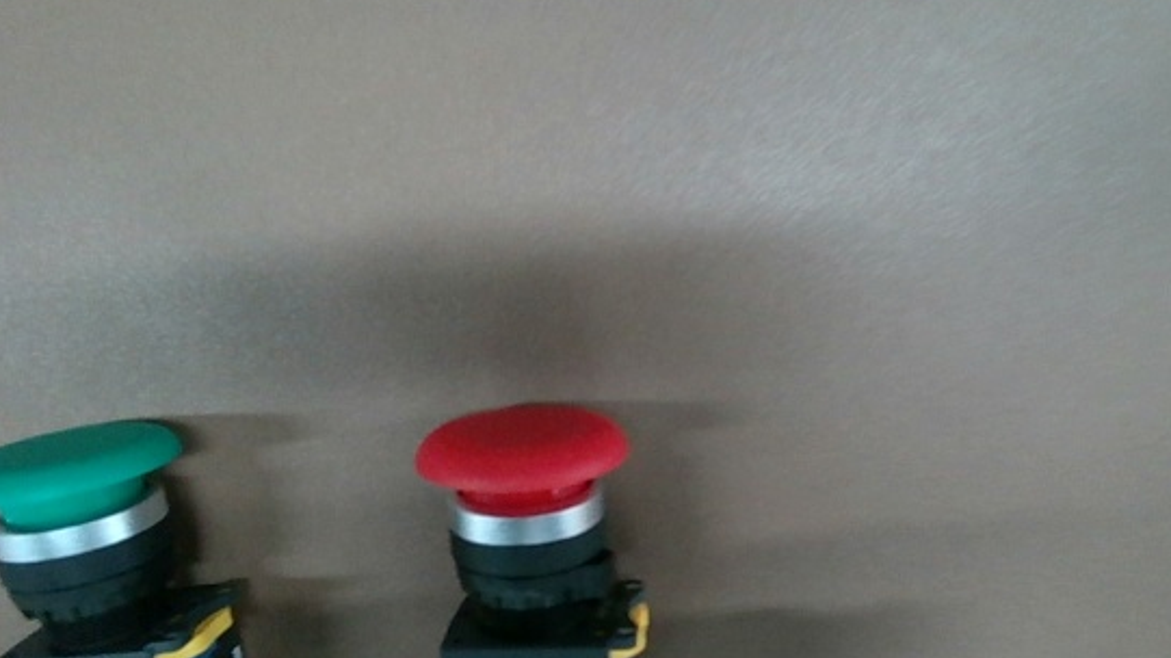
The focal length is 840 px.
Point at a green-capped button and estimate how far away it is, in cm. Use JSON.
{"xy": [61, 479], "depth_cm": 15.6}
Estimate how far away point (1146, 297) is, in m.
0.170
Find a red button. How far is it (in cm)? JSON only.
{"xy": [522, 459], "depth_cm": 15.4}
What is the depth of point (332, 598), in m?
0.188
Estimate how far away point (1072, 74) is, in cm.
16.2
